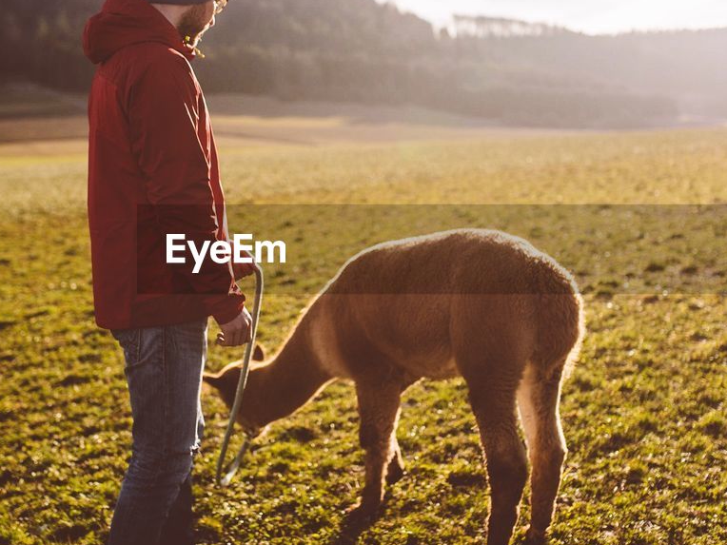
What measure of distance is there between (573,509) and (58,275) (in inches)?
428

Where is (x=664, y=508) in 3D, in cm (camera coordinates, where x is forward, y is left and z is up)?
(453, -205, -161)

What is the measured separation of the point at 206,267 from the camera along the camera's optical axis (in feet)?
8.64

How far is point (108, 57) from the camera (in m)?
2.62

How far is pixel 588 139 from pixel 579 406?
47.6m

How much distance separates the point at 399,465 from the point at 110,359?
4.46 m

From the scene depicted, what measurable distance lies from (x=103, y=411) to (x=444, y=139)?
184ft

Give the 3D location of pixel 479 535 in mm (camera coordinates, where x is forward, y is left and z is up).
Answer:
(4319, -758, -1747)

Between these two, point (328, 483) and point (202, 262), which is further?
point (328, 483)

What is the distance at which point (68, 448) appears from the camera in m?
5.60

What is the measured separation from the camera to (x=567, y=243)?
1306 centimetres

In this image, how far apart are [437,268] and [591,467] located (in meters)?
2.19

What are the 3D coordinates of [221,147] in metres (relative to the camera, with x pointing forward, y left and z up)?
(49.40, 11.44, 10.01)

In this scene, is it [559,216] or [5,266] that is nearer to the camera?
[5,266]

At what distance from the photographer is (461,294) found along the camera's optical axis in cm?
395

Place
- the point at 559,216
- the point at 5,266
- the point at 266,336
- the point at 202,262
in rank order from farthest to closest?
the point at 559,216 > the point at 5,266 > the point at 266,336 > the point at 202,262

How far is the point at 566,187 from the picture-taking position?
2149 centimetres

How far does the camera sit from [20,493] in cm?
493

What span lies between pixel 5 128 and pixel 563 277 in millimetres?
63072

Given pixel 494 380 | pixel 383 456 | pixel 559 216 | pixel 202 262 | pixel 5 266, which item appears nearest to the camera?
pixel 202 262

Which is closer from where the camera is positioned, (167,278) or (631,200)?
(167,278)

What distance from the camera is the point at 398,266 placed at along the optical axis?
4271 millimetres

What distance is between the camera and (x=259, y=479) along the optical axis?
5.06 metres
